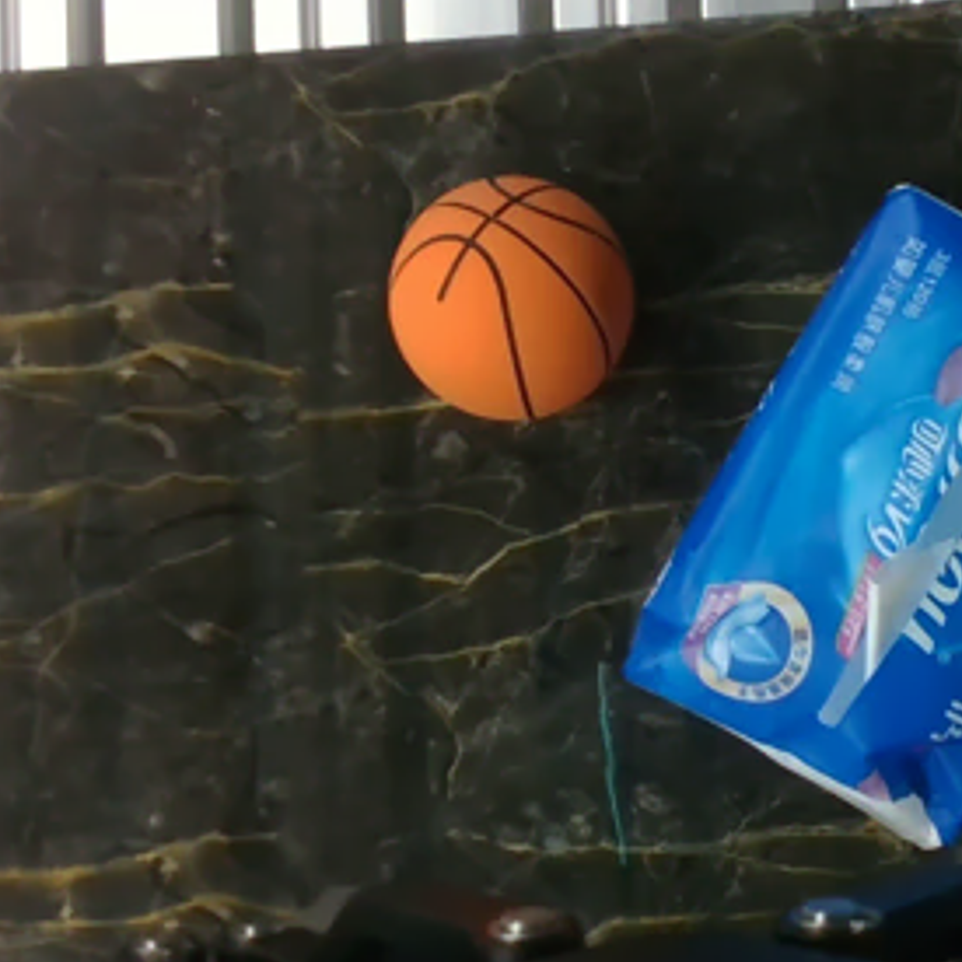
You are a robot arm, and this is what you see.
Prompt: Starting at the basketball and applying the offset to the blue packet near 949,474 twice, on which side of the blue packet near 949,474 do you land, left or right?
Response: right

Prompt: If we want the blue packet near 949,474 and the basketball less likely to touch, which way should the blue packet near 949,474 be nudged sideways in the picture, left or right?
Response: right

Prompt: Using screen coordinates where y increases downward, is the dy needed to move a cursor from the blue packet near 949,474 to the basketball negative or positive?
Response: negative

